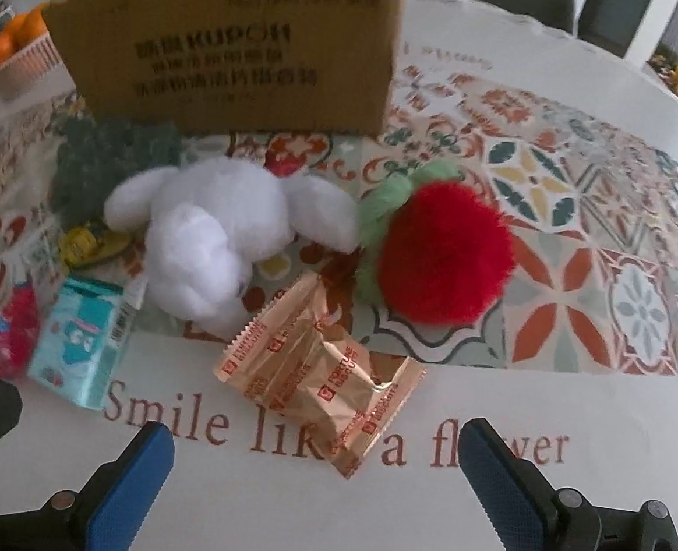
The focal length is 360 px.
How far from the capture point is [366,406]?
0.151m

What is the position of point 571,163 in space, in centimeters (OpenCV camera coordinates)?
(20.7, -10.6, 26.2)

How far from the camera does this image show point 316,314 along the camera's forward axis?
0.158 meters

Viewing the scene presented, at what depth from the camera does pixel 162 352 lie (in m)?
0.182

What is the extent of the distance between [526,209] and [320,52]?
0.567 ft

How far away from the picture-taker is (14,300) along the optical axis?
0.537 feet

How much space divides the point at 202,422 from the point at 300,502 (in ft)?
0.215

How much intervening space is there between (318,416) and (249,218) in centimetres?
9.3

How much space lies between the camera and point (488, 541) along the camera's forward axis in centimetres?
14.0

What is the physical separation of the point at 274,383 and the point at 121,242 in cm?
14.1

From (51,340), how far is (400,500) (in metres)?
0.211

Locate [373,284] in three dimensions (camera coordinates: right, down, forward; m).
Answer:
(0.018, 0.004, 0.182)

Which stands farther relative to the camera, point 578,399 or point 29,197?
point 29,197

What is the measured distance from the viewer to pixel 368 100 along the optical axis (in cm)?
22.0

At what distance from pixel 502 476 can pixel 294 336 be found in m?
0.103

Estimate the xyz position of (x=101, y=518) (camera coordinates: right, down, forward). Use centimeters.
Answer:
(-5.3, 5.2, 5.3)

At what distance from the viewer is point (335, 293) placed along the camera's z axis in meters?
0.199

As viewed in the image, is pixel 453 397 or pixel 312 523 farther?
pixel 453 397

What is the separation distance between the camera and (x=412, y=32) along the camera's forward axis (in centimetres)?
35.0

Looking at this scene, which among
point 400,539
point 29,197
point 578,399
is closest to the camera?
point 400,539

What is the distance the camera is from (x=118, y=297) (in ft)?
0.553

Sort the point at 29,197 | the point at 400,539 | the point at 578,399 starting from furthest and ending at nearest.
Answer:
the point at 29,197 → the point at 578,399 → the point at 400,539

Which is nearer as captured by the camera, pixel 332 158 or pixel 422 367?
pixel 422 367
